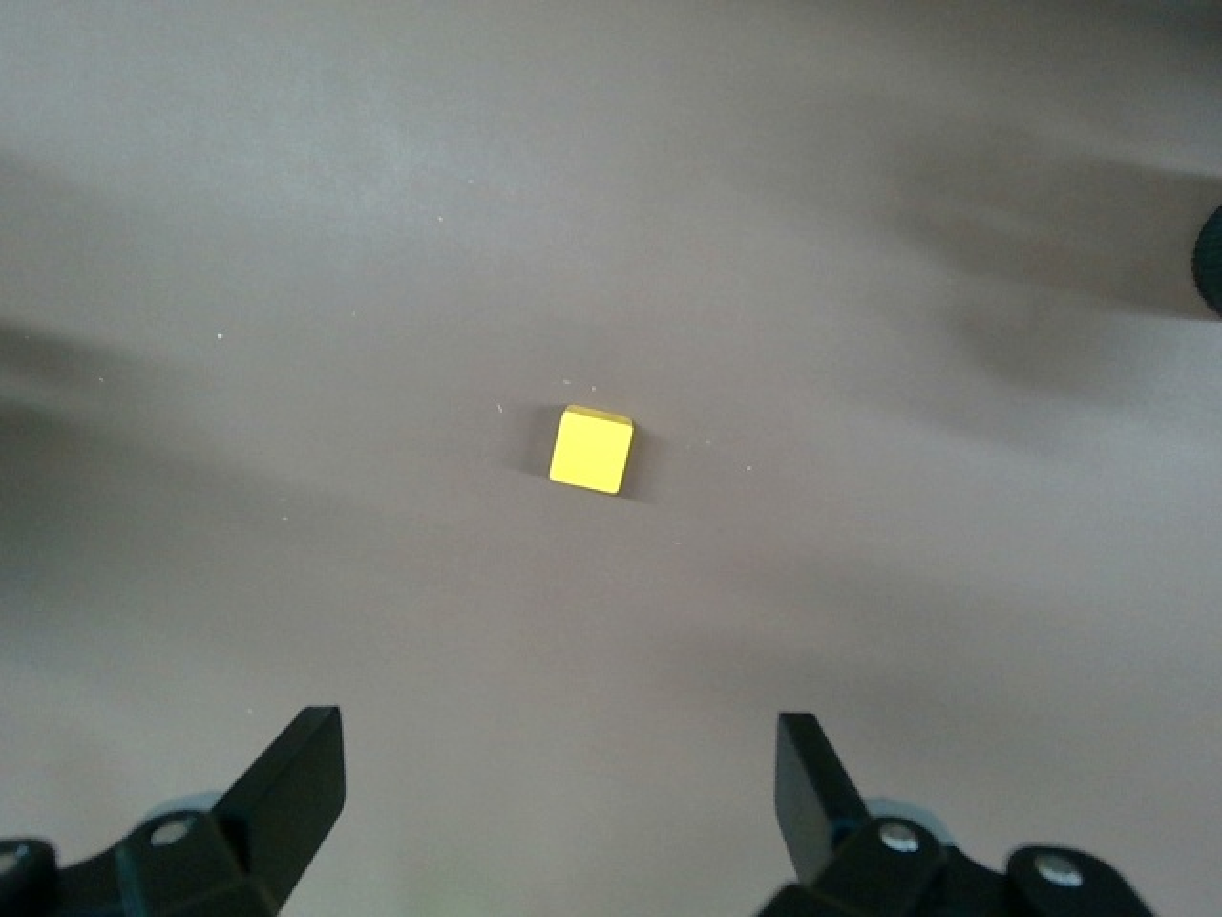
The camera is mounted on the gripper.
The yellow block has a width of 50 mm.
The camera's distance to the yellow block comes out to 510 mm.
